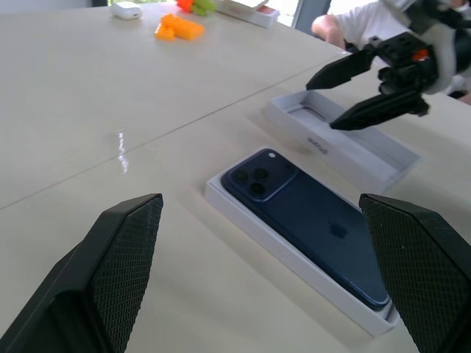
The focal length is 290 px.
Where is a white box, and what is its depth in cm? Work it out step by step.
Pixel: (370, 159)
Endpoints: (277, 98), (399, 179)
Size in pixels = sqrt((399 - 277)^2 + (179 - 98)^2) = 146 px
True size ≈ 17.9 cm
Depth = focal length * true size / size in pixels = 290 * 17.9 / 146 = 35.6 cm
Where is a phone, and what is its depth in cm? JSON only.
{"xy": [324, 227], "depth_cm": 23.6}
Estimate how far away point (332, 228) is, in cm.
23.6
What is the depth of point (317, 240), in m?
0.226
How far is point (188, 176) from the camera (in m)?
0.275
